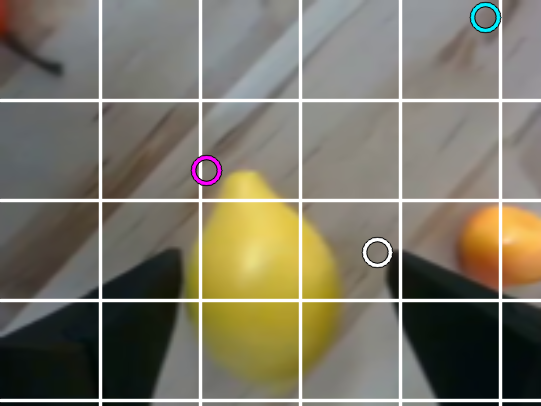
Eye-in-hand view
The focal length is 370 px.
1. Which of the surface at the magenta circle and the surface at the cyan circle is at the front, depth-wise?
It looks like the surface at the magenta circle is nearer.
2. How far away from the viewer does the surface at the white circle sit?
About 5.6 inches.
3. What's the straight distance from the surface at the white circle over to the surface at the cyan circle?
They're about 3.7 inches apart.
